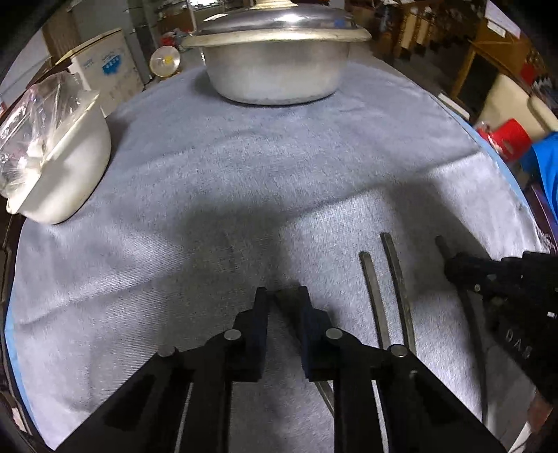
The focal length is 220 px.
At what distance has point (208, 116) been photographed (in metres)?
0.208

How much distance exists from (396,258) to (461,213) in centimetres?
10.1

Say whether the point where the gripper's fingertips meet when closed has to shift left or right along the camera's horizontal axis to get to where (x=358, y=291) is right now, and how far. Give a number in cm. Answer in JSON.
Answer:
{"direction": "right", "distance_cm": 5.1}

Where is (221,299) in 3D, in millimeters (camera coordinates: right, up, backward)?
(-35, -37, -127)

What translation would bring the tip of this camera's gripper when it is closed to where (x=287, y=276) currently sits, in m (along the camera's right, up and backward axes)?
(0.006, 0.011, -0.001)

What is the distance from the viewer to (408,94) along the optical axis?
24.2 centimetres

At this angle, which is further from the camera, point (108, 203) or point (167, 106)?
point (167, 106)

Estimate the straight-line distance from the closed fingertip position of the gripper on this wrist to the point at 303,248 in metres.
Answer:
0.034

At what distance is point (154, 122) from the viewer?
0.216 meters

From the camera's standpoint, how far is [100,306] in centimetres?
12.3

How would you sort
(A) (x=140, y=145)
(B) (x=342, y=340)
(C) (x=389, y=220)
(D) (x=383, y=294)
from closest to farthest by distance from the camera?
(B) (x=342, y=340)
(D) (x=383, y=294)
(C) (x=389, y=220)
(A) (x=140, y=145)

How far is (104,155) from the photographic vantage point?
181mm

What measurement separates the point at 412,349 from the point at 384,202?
0.111m

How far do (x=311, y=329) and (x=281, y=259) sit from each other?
58 millimetres

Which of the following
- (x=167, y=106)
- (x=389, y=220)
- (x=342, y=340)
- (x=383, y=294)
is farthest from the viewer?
(x=167, y=106)

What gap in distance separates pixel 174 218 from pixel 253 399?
0.140m

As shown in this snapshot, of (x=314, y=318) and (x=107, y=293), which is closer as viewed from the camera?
(x=314, y=318)

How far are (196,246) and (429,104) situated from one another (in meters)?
0.393

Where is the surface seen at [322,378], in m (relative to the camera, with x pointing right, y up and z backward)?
(0.016, -0.052, -0.066)

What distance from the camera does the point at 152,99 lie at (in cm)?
25.0

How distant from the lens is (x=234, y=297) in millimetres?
128

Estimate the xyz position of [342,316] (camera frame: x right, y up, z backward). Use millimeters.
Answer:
(39, -47, -121)

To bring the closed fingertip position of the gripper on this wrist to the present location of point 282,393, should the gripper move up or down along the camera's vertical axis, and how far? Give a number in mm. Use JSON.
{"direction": "down", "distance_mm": 57}

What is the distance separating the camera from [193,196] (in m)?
0.160

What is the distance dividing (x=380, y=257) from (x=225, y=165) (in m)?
0.142

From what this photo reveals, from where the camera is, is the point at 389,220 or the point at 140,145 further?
the point at 140,145

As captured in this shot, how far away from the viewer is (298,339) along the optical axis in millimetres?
116
